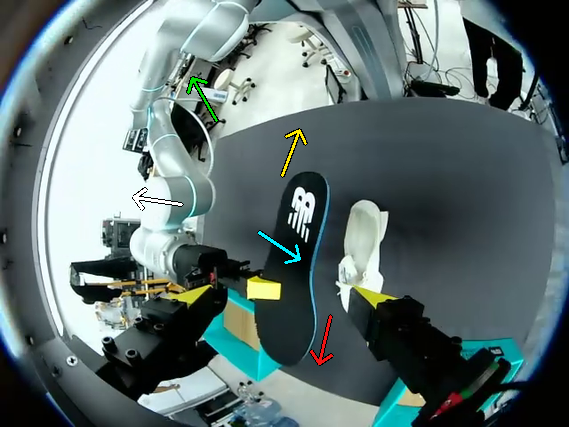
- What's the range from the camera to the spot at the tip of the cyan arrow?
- 0.206 m
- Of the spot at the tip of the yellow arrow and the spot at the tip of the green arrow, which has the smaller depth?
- the spot at the tip of the yellow arrow
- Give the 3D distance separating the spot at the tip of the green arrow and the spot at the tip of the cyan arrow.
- 3.551 m
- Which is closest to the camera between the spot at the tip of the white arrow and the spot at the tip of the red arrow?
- the spot at the tip of the red arrow
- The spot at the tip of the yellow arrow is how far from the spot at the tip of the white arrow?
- 2.762 m
